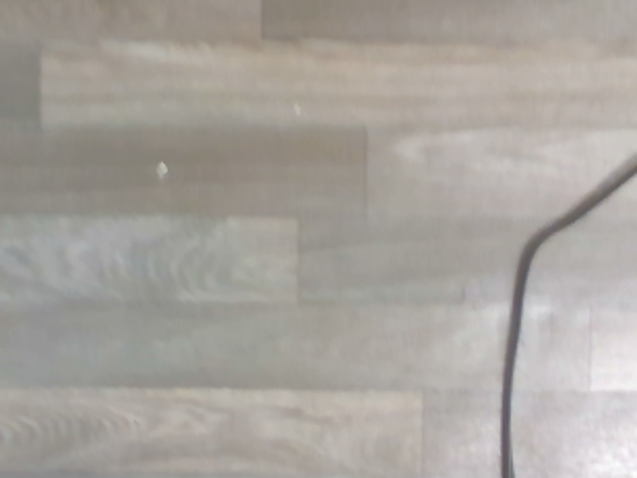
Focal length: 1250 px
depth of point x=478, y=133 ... 965mm
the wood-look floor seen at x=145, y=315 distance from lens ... 950mm
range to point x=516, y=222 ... 966mm
